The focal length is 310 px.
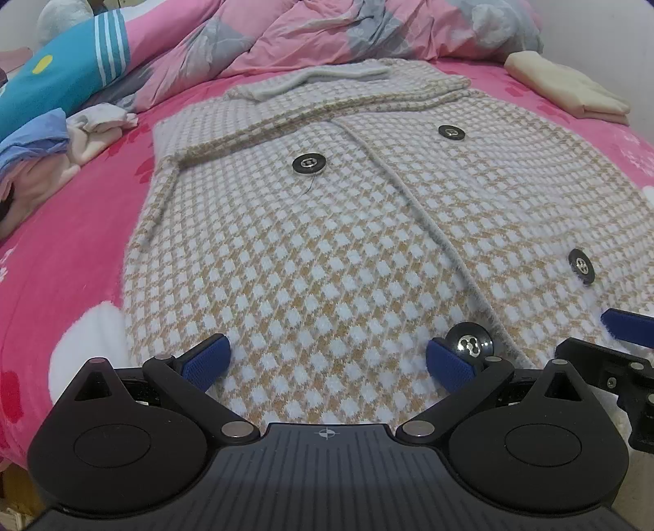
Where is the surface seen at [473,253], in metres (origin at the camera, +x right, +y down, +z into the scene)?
(0.080, -0.009, 0.155)

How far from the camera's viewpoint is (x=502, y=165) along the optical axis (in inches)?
8.71

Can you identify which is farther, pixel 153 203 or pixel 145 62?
pixel 145 62

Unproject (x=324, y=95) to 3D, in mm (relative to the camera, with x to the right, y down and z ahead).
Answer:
(-4, -199, 309)

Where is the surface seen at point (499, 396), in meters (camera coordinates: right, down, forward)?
(0.053, 0.039, 0.078)

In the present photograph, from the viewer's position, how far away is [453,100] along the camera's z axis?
1.075 ft

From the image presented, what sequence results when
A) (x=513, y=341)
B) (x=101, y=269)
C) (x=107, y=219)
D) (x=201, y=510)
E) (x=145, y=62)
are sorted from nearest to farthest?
(x=201, y=510) → (x=513, y=341) → (x=101, y=269) → (x=107, y=219) → (x=145, y=62)

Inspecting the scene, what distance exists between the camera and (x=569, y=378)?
67 mm

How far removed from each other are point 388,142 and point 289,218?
112 mm

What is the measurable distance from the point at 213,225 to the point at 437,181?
16.1cm

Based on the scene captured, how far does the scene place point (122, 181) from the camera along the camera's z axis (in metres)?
0.306

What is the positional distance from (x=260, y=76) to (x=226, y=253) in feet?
1.629

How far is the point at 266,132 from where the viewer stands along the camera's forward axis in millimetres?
289

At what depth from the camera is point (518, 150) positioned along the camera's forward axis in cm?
24.4

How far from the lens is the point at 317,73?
350 millimetres

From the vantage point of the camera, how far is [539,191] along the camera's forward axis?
19.8 cm

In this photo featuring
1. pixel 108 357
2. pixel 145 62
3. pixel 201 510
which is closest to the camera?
pixel 201 510

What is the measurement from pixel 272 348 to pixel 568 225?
221 mm

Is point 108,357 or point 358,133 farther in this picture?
point 358,133

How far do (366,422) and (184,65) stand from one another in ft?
2.243

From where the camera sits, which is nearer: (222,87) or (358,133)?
(358,133)

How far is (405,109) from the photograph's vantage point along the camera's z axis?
31.5cm

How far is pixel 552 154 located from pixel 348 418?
0.316 meters
